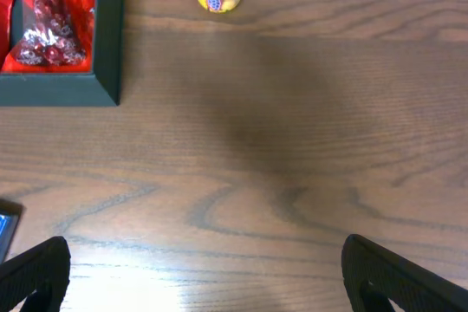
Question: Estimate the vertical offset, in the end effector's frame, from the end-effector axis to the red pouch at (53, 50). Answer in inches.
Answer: Up 2.0 in.

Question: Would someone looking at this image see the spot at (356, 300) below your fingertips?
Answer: Yes.

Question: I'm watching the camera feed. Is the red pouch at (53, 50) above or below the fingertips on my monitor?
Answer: Above.

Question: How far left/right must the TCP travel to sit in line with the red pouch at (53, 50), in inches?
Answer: Left 5.8 in.

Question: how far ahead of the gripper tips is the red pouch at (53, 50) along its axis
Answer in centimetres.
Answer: About 22.1 cm.

